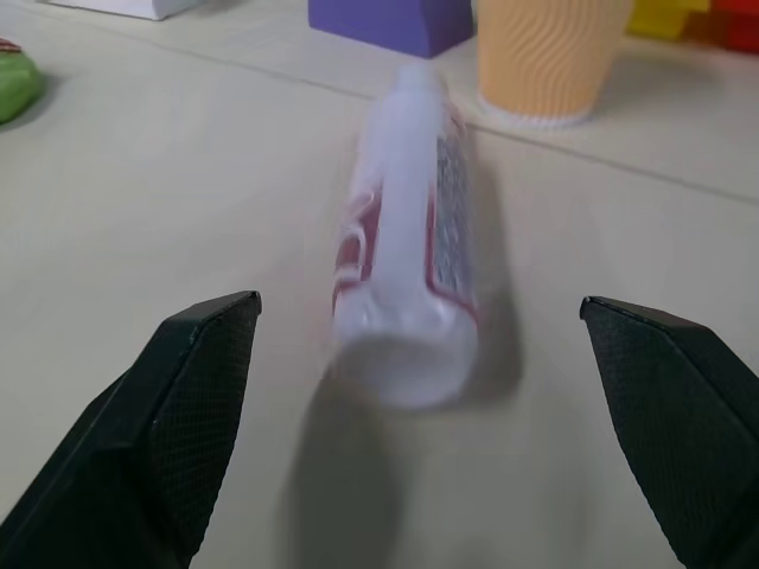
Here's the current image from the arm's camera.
[request] how far apart the white tube and the pale cup
(in millimetres) Just the number.
[reply] 148
[request] Give me the width of the white tube, please. (in millimetres) Just the number.
[reply] 35
[request] What's the depth to the pale cup (millimetres)? Just the number.
[reply] 203
